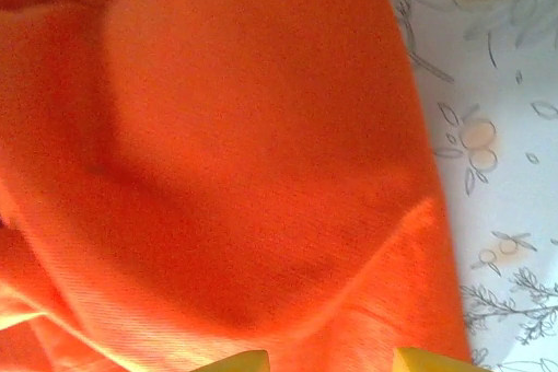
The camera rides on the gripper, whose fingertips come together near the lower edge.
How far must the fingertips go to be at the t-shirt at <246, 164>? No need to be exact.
0.07 m
